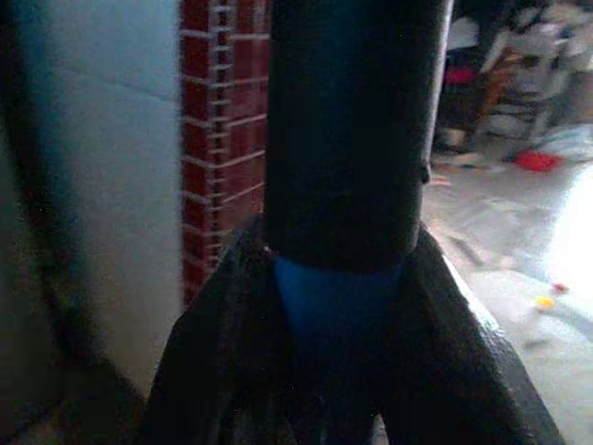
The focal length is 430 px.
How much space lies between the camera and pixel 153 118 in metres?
0.532

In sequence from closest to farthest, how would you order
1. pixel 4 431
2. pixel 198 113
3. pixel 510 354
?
pixel 510 354 → pixel 198 113 → pixel 4 431

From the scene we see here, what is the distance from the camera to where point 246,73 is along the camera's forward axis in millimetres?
507

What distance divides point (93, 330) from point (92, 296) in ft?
0.328

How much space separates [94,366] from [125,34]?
28.72 inches

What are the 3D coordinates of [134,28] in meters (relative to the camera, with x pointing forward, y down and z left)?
(0.491, -0.225, 0.188)

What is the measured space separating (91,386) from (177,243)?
530 millimetres

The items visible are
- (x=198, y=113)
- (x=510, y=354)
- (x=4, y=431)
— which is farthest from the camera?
(x=4, y=431)

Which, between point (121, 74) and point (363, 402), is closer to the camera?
point (363, 402)

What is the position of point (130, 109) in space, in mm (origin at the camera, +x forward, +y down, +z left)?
(552, -146, 215)

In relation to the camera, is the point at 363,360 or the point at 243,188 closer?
the point at 363,360

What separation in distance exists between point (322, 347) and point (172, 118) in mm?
488

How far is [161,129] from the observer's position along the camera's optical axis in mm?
529

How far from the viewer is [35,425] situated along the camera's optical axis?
860 mm

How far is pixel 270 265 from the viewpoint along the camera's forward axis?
7.0 cm

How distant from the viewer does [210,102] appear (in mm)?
470

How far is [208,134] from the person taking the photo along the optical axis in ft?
1.596

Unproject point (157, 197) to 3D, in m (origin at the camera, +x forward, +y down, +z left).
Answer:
(0.583, -0.033, 0.188)

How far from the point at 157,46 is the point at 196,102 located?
0.264 feet

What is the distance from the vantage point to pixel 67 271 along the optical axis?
2.868 feet

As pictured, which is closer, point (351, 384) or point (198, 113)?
point (351, 384)

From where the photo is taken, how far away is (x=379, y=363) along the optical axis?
71 millimetres

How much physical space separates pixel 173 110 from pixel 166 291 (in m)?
0.282
